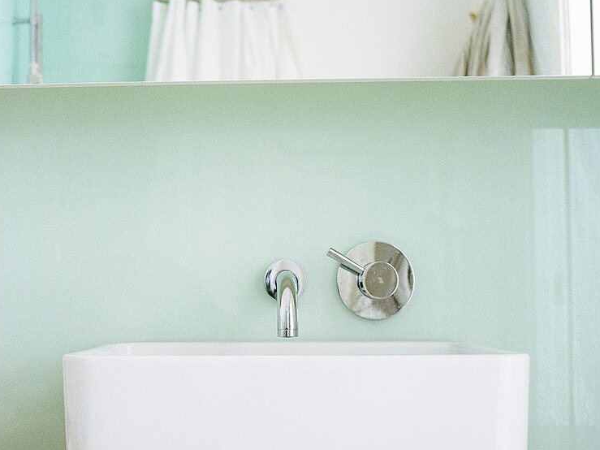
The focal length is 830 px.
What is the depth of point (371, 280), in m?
1.33
